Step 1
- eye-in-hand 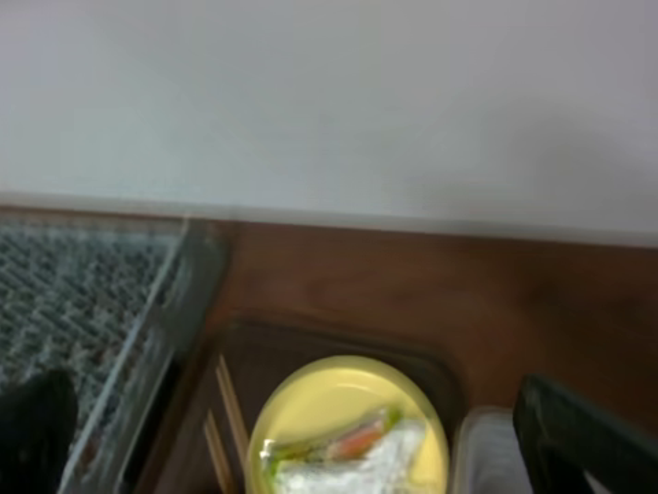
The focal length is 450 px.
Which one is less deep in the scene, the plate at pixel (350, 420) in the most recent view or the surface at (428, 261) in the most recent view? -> the plate at pixel (350, 420) in the most recent view
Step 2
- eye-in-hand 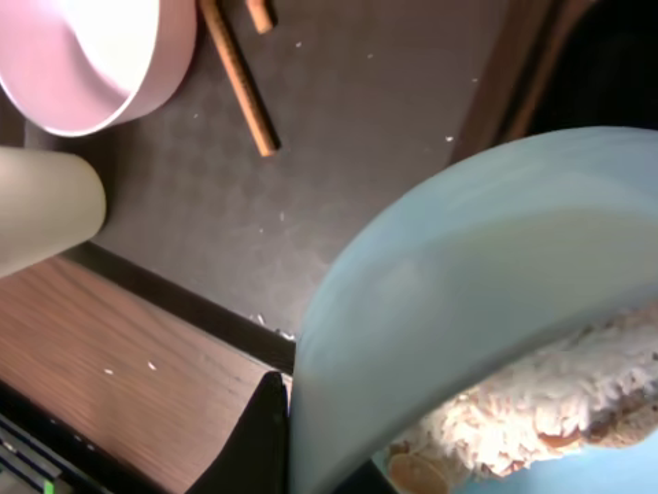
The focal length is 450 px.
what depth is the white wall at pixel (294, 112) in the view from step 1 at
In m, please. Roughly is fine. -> 0.47 metres
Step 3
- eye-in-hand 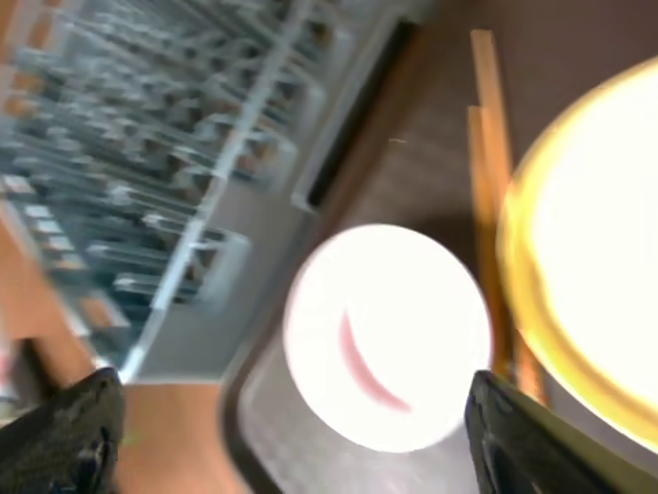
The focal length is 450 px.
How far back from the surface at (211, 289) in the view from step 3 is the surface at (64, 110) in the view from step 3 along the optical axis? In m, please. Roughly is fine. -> 0.26 metres
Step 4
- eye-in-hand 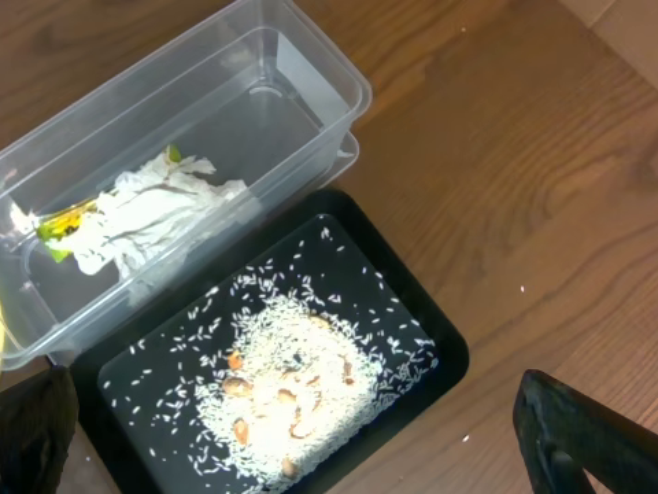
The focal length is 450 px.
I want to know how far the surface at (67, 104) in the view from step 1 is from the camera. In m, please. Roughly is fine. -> 0.54 metres
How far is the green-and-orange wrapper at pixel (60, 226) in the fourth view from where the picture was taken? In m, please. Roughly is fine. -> 0.35 metres
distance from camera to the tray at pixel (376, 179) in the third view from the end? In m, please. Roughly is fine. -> 0.21 metres
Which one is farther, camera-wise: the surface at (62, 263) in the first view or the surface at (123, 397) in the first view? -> the surface at (62, 263) in the first view
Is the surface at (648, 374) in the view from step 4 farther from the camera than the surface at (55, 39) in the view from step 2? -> yes
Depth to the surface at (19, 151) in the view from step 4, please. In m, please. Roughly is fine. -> 0.29 metres
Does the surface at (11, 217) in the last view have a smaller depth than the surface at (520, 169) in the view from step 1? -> yes
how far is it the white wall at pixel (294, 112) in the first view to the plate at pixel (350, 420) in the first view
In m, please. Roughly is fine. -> 0.33 metres
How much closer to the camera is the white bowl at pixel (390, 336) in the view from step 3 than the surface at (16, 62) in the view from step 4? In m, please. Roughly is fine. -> 0.13 metres
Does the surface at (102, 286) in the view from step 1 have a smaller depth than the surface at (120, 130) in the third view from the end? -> no
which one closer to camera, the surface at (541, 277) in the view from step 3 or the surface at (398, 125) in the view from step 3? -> the surface at (541, 277) in the view from step 3
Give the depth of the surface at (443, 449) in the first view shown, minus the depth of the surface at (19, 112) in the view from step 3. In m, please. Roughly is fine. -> -0.14 metres
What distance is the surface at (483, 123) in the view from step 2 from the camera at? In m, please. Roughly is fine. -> 0.19 metres
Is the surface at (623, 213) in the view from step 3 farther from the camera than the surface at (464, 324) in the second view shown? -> yes
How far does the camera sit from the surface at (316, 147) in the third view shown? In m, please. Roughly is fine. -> 0.30 metres
